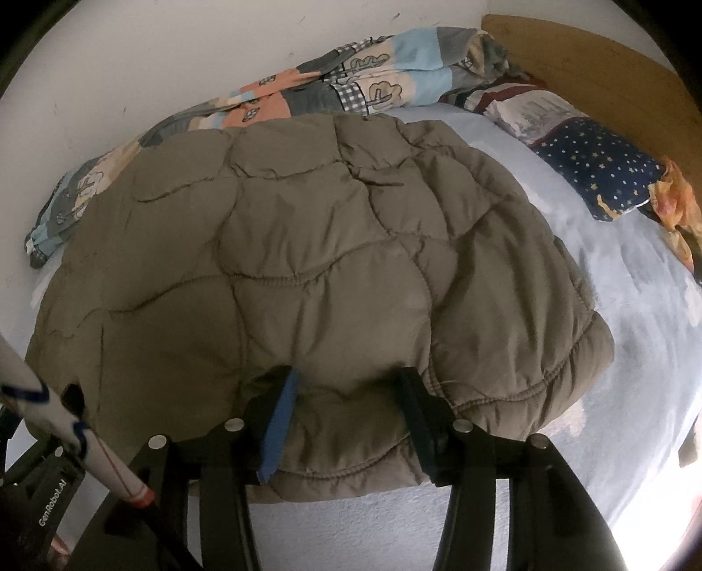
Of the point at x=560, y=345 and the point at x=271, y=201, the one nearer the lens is the point at x=560, y=345.
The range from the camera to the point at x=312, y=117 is 20.3 cm.
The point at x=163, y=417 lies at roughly 9.8 cm from the camera.
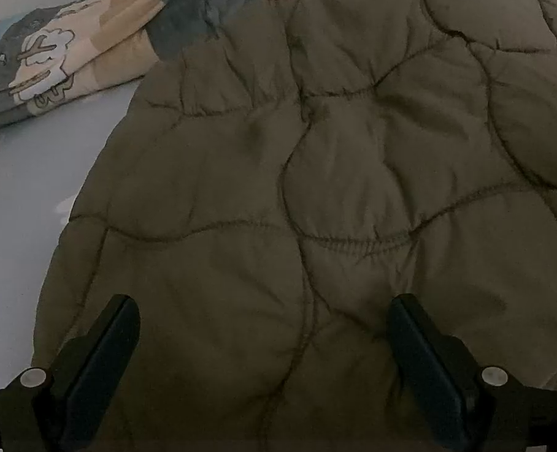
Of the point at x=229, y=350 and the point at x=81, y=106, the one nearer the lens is the point at x=229, y=350.
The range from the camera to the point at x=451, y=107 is 14.6 cm.
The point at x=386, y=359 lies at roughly 10.9 cm from the camera.
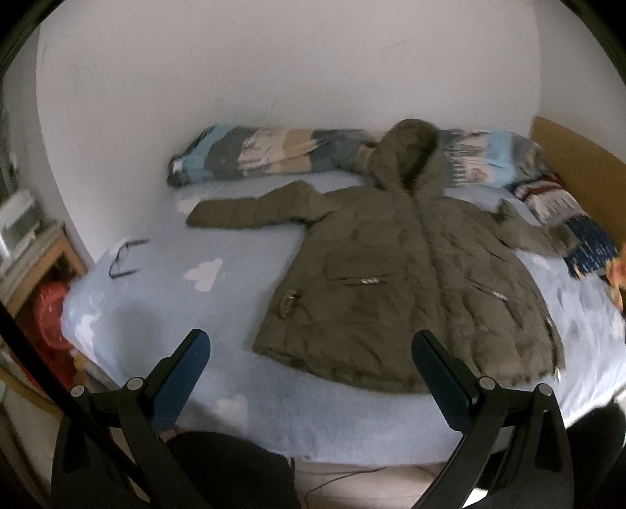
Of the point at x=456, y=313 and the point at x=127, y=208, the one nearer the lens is the point at x=456, y=313.
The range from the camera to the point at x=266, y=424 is 25.7 cm.
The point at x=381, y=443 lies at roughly 23.2 cm from the camera.
